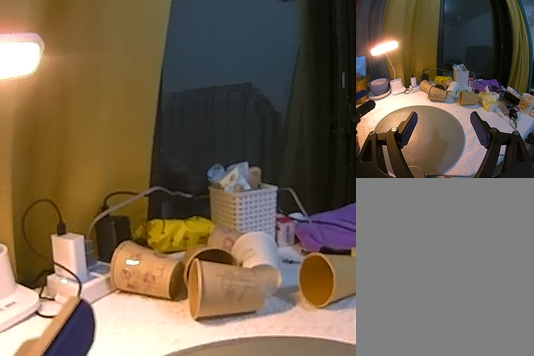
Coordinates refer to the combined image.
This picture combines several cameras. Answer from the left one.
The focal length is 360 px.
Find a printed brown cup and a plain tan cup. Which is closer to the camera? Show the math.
Printed brown cup: at (230, 289), depth: about 40.0 cm
Plain tan cup: at (330, 278), depth: about 44.3 cm
Depths: 40.0 < 44.3
Closer to the camera: printed brown cup
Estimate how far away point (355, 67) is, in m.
1.168
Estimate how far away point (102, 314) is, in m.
0.415
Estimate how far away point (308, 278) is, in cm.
46.4
